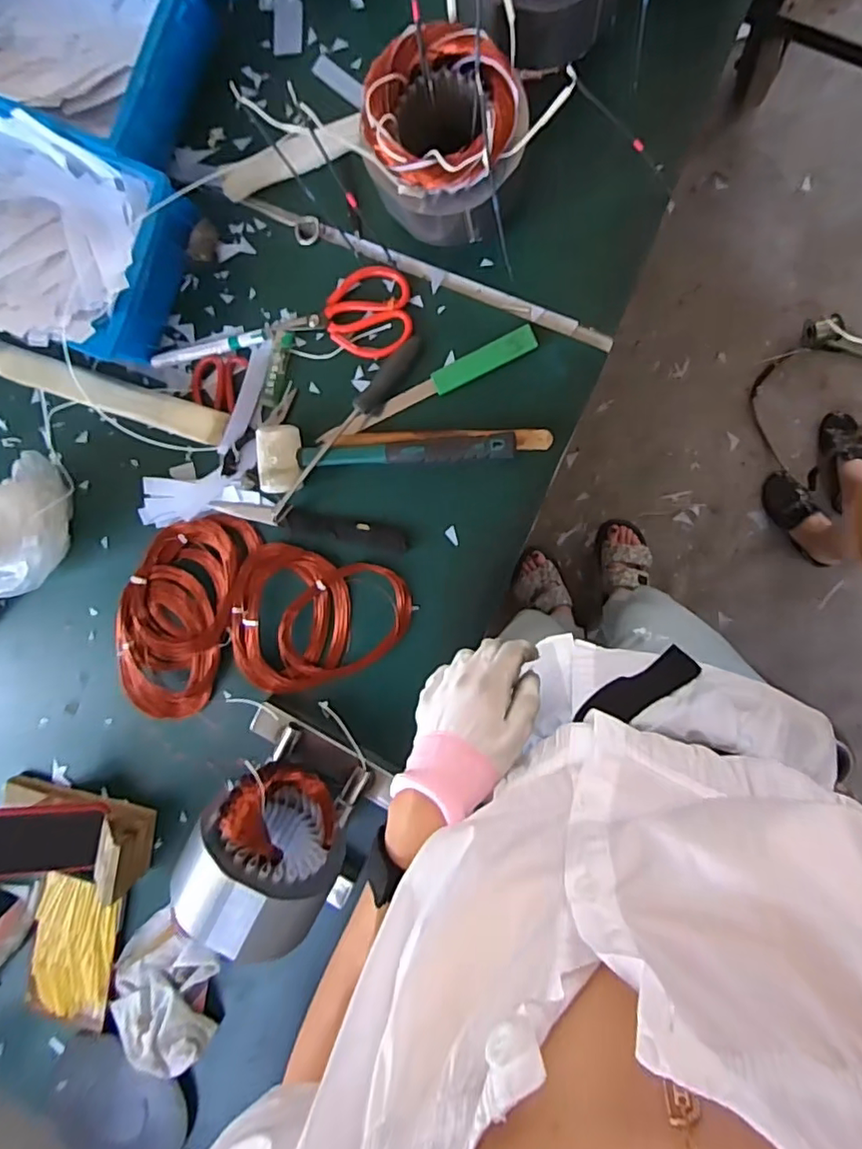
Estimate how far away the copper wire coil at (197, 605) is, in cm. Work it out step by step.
Opposite edges: (214, 515), (148, 716)
True size across the line of sight ≈ 25.2 cm
Size in pixels = √((214 − 148)² + (716 − 515)²) = 212 px
Focal length ≈ 570 px
Distance = focal length × true size / size in pixels = 570 × 25.2 / 212 = 67.8 cm
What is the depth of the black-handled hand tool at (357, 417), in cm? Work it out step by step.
Opposite edges: (419, 338), (277, 524)
True size across the line of sight ≈ 26.1 cm
Size in pixels = √((419 − 277)² + (524 − 338)²) = 234 px
Distance = focal length × true size / size in pixels = 570 × 26.1 / 234 = 63.6 cm
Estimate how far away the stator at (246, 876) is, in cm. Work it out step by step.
Opposite edges: (307, 769), (214, 954)
True size across the line of sight ≈ 20.6 cm
Size in pixels = √((307 − 214)² + (954 − 769)²) = 207 px
Distance = focal length × true size / size in pixels = 570 × 20.6 / 207 = 56.7 cm
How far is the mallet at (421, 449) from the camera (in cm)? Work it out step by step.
Opposite edges: (256, 464), (515, 436)
True size across the line of sight ≈ 28.7 cm
Size in pixels = √((515 − 256)² + (464 − 436)²) = 261 px
Distance = focal length × true size / size in pixels = 570 × 28.7 / 261 = 62.7 cm
